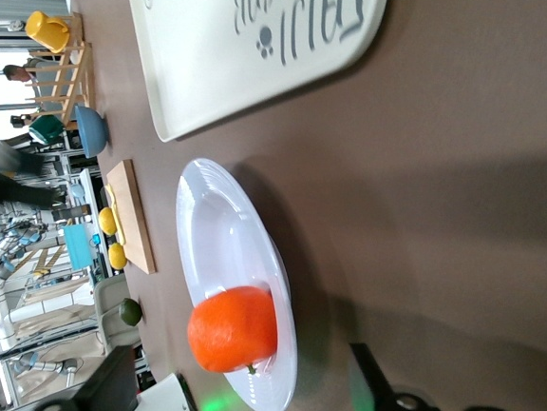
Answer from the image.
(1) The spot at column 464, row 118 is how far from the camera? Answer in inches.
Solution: 5.6 inches
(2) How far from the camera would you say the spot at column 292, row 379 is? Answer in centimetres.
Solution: 23.2 centimetres
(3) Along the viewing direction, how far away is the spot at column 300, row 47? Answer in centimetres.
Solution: 21.2 centimetres
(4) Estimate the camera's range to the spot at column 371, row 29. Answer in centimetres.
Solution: 16.4 centimetres
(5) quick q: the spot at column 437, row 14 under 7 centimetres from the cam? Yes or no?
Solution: no
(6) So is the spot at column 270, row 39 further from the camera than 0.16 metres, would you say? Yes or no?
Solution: yes
